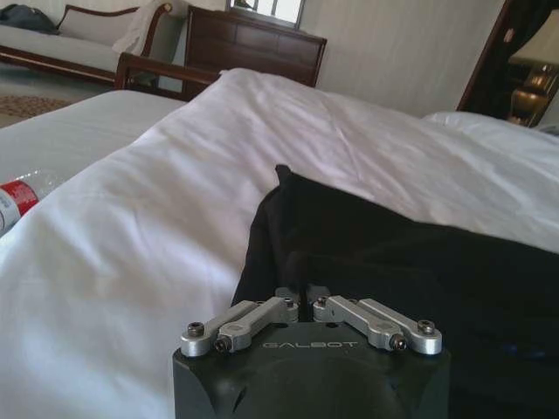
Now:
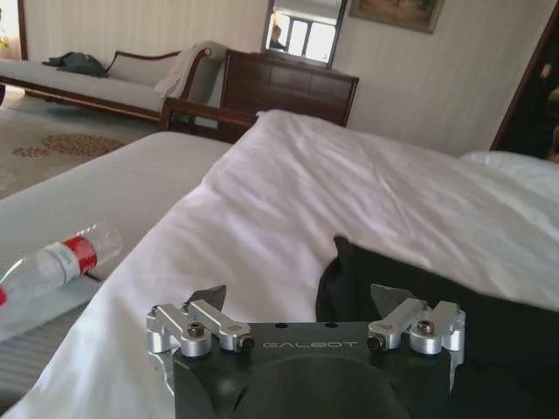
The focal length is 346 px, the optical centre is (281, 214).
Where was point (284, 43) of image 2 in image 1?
[250, 3]
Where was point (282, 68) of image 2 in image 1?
[248, 27]
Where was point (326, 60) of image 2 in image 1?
[293, 20]
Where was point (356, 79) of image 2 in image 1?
[324, 41]
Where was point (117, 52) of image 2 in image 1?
[67, 6]
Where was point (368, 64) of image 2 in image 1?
[336, 25]
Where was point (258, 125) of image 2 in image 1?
[219, 81]
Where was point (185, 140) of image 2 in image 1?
[143, 99]
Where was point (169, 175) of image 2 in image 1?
[124, 131]
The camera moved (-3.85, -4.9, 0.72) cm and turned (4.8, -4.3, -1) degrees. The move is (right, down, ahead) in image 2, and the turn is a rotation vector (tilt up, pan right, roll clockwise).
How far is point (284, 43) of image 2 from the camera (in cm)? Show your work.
Match in image 1: (250, 3)
Lens distortion: small
Corrected for the turn = (250, 3) rotated by (-4.8, 4.3, 1) degrees = (280, 41)
Parallax in x = 280 - 284 = -4 px, too small to triangulate
Depth by eye ≈ 327.9 cm
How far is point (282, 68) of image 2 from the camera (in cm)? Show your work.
Match in image 1: (248, 27)
Lens distortion: small
Corrected for the turn = (248, 27) rotated by (-4.8, 4.3, 1) degrees = (278, 63)
Parallax in y = 63 - 68 = -5 px, too small to triangulate
Depth by eye ≈ 296.8 cm
